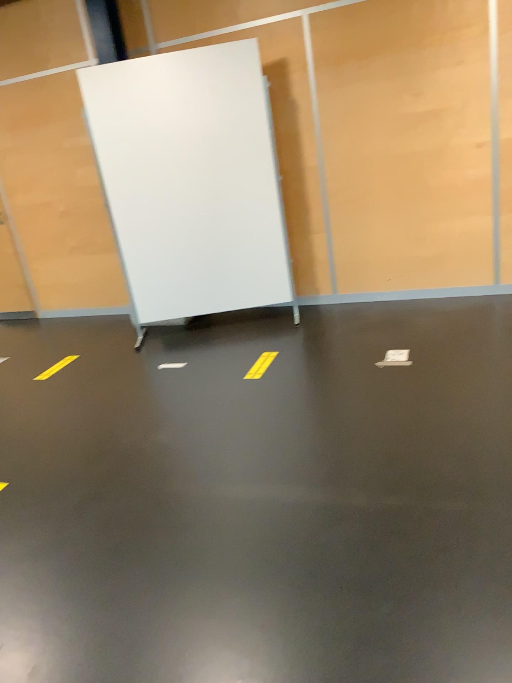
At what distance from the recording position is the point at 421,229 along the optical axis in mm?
4109

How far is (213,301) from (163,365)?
0.75 meters

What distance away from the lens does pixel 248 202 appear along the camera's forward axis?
4.06 metres

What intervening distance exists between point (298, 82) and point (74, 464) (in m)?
2.95

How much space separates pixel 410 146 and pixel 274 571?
3073 mm

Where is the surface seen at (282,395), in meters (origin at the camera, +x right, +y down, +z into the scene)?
(0.16, 0.34, 3.15)

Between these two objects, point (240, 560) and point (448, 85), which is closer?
point (240, 560)

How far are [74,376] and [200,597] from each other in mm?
2373

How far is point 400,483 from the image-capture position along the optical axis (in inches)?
89.0

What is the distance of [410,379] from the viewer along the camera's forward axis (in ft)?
10.1

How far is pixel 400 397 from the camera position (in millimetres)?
2914

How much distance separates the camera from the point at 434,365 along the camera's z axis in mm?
3182

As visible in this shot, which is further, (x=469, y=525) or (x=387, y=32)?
(x=387, y=32)

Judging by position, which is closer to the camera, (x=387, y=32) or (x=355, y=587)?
(x=355, y=587)

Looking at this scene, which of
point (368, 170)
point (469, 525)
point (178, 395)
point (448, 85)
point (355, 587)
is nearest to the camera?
point (355, 587)

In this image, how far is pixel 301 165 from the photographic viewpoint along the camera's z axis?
4.23 meters

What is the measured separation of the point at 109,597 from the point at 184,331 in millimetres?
2658

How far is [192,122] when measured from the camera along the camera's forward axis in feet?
12.7

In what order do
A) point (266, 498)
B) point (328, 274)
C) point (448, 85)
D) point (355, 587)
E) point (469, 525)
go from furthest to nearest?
point (328, 274) → point (448, 85) → point (266, 498) → point (469, 525) → point (355, 587)

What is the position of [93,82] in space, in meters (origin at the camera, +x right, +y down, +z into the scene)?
(-1.09, -1.69, 3.81)

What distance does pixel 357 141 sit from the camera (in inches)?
158

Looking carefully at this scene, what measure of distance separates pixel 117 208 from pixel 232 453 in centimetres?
222

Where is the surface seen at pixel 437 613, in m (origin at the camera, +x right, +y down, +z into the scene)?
(0.54, 0.82, 1.66)
